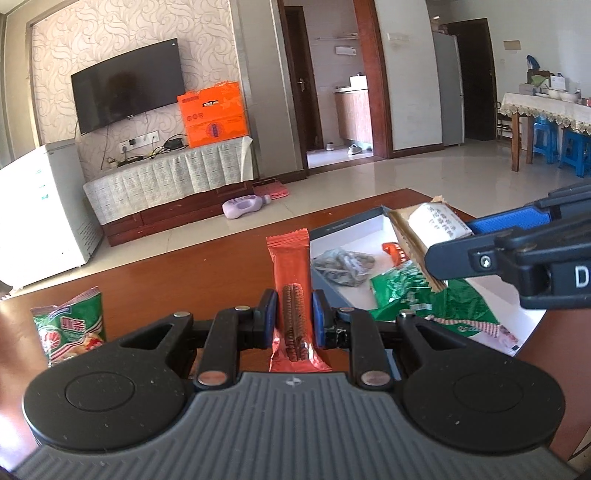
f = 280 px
Who's farther from the camera here, the tabletop seen at (x=185, y=281) or the orange wafer bar seen at (x=292, y=273)?
=> the tabletop
Let me know the depth of the spot at pixel (x=211, y=236). (in m)
=> 1.64 metres
Camera-to-spot at pixel (x=289, y=100) range (m)?
=> 2.14 metres
does the spot at pixel (x=246, y=173) sit further than 3 metres away from the lens
Write 1 for yes and 0 for no.
=> 0
So how far away from us is the spot at pixel (x=359, y=306) in this picture (m)?
=> 0.29 metres
